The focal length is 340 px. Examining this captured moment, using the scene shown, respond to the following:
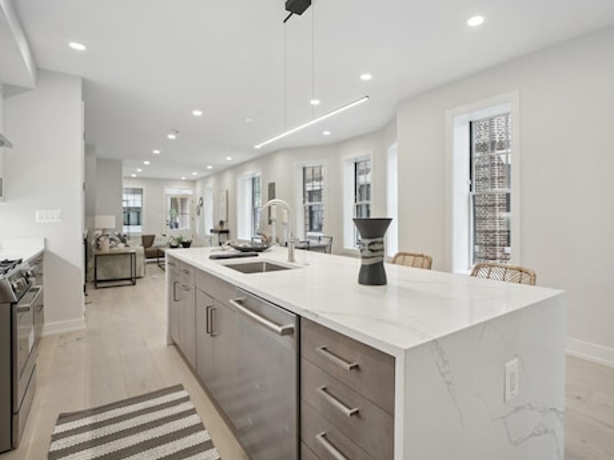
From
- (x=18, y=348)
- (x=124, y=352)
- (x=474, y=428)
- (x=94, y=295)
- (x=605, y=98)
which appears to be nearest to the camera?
(x=474, y=428)

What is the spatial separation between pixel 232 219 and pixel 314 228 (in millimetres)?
3836

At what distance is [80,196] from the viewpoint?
12.9 ft

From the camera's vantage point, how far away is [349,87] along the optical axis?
4.03m

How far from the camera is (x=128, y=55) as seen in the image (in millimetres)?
3309

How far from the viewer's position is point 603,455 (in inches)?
67.6

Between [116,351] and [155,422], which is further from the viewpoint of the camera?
[116,351]

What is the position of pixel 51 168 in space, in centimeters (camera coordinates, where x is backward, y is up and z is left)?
(-375, 65, 264)

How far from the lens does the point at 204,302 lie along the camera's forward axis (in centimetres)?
234

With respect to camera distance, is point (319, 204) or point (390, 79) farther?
point (319, 204)

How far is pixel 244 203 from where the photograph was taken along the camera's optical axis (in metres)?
10.3

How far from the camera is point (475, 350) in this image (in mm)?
988

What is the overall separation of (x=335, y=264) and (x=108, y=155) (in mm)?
8446

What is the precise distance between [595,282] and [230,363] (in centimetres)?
291

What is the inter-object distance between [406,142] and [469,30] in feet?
5.74

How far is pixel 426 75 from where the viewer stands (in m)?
3.58

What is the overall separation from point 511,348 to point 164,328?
12.0 feet

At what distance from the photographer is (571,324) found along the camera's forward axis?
114 inches

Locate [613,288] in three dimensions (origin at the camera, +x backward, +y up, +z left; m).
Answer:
(-2.61, -0.46, -2.44)

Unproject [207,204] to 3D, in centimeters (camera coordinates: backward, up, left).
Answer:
(-1305, 98, 363)

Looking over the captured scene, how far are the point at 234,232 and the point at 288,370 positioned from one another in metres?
9.43

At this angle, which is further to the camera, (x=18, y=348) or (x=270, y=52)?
(x=270, y=52)

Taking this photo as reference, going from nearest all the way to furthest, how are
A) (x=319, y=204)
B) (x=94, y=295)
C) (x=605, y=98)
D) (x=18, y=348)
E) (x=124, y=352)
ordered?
(x=18, y=348), (x=605, y=98), (x=124, y=352), (x=94, y=295), (x=319, y=204)
